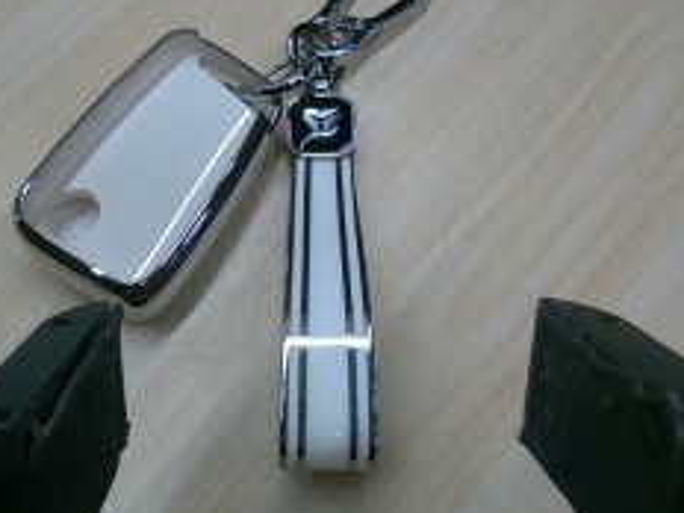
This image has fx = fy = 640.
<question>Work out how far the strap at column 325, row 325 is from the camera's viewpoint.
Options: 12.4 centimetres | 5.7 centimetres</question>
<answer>12.4 centimetres</answer>
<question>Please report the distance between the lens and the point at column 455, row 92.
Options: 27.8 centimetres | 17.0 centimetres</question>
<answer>17.0 centimetres</answer>
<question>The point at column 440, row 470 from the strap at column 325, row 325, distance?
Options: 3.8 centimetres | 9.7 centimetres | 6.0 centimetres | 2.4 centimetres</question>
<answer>3.8 centimetres</answer>
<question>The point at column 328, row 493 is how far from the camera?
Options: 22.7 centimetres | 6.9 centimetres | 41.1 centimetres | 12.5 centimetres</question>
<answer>12.5 centimetres</answer>
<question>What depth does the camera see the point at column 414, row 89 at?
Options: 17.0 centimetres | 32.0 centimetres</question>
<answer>17.0 centimetres</answer>
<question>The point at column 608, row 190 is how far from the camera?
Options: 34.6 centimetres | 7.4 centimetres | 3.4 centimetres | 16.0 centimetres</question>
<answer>16.0 centimetres</answer>
